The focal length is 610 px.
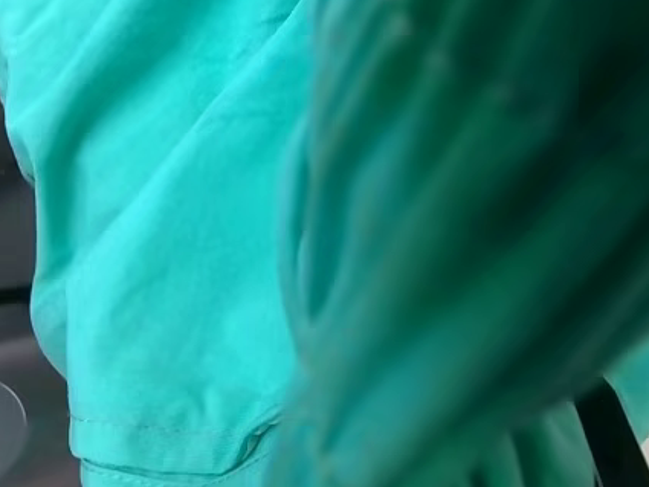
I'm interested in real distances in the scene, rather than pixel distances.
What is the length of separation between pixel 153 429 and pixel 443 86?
7.7cm

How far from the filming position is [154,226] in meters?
0.121

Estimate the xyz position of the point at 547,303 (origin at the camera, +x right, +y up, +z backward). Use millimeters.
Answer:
(28, -8, -74)

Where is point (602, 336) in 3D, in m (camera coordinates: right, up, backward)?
(0.038, -0.013, -0.079)

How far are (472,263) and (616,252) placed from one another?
0.020 meters

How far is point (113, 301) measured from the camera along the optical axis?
0.389 feet

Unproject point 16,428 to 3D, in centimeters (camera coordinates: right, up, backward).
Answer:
(-16.4, -9.8, -34.0)

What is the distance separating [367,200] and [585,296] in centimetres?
3.2

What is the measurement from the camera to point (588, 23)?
7.0 cm

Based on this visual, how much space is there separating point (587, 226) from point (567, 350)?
1.6 centimetres

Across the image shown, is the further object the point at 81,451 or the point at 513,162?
the point at 81,451

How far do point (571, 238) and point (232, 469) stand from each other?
73 millimetres

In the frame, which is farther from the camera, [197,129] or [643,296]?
[197,129]

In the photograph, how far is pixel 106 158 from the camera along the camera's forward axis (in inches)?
5.41

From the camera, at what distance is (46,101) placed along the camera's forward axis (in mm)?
143

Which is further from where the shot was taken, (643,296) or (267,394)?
(267,394)

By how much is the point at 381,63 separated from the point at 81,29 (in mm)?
101

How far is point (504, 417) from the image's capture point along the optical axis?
0.074 meters

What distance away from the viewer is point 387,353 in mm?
77

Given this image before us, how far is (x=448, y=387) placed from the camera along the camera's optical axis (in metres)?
0.075

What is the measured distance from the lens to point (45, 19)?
6.25 inches
